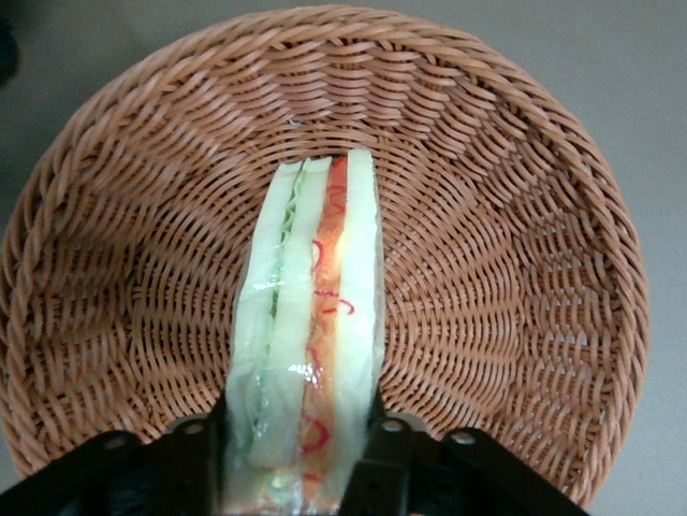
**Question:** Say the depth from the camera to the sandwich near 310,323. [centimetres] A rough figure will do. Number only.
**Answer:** 14

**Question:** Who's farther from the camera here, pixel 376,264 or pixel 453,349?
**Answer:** pixel 453,349

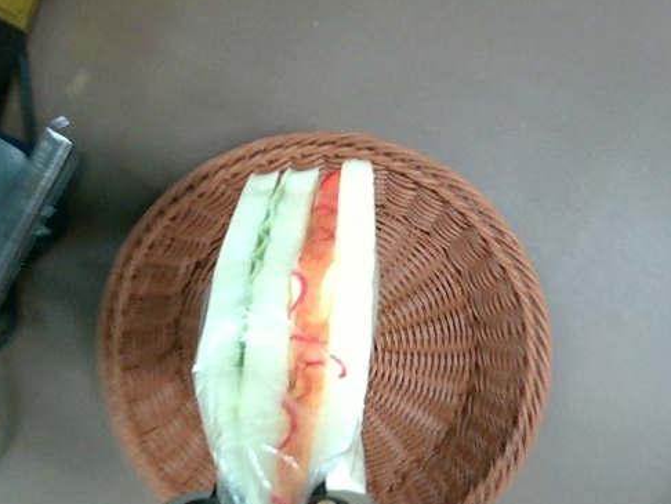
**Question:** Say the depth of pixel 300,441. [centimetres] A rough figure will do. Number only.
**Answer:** 13

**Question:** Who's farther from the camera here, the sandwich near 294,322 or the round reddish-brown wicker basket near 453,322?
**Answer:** round reddish-brown wicker basket

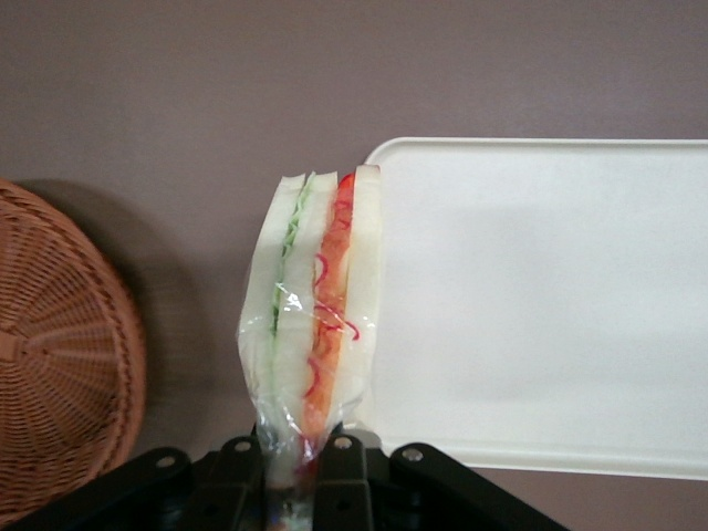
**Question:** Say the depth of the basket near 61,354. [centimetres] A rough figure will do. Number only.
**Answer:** 37

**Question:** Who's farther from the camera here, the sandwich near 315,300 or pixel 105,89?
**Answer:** pixel 105,89

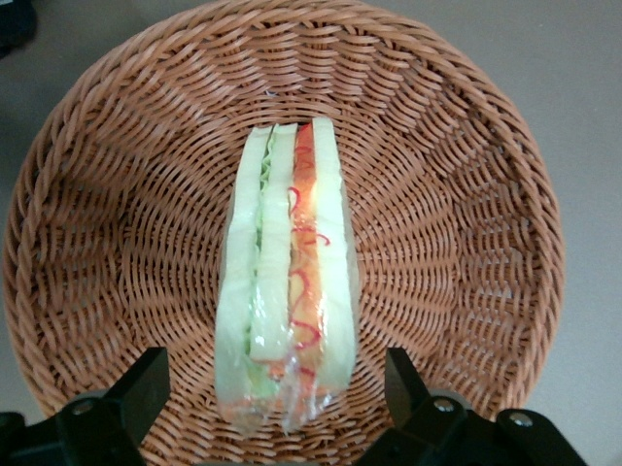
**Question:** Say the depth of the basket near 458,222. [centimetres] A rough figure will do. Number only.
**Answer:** 24

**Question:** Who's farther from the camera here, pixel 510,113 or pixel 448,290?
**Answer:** pixel 448,290

